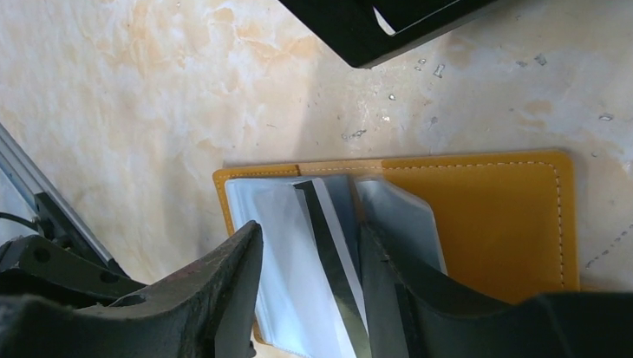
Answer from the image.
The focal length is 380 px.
the surface at (152, 186) z-depth (cm) = 26
est. distance the surface at (127, 246) to the surface at (40, 41) (cm) = 19
estimated depth of the surface at (127, 246) (cm) = 32
the surface at (16, 99) to the surface at (311, 59) dist (cm) = 42
range to the surface at (40, 41) (cm) = 32
